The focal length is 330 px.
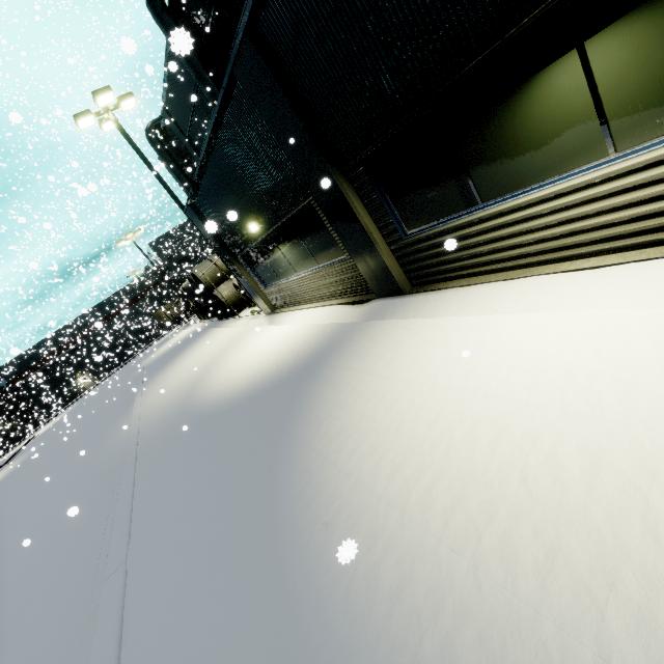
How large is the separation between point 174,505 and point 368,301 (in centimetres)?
539

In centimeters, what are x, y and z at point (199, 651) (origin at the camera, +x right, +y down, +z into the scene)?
(-104, 250, 261)

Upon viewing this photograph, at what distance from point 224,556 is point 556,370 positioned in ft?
11.7

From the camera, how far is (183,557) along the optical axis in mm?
3699

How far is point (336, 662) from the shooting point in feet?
6.55

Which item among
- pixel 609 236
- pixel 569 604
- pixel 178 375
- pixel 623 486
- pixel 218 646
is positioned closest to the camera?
pixel 569 604

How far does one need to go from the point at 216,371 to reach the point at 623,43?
10338 mm

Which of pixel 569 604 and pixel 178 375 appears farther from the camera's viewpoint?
pixel 178 375

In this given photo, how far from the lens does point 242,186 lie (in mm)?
8820

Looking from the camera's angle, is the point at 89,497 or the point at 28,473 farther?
the point at 28,473

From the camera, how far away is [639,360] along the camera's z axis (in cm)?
241

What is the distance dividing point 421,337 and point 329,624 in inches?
128

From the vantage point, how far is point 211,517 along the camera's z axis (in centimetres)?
401

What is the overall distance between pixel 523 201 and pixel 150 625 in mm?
6072

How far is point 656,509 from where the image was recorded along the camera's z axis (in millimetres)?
1702

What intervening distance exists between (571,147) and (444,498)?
3.77 meters

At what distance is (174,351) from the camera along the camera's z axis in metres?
23.3

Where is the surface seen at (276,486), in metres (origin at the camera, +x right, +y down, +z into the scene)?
(-0.63, 1.74, 3.75)

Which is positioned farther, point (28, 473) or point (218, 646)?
point (28, 473)

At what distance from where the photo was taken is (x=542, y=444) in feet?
7.66

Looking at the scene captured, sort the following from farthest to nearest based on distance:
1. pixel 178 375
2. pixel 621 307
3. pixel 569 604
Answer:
pixel 178 375 → pixel 621 307 → pixel 569 604

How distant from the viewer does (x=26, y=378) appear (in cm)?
5469

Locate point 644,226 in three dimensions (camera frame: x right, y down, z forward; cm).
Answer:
(323, -109, 343)
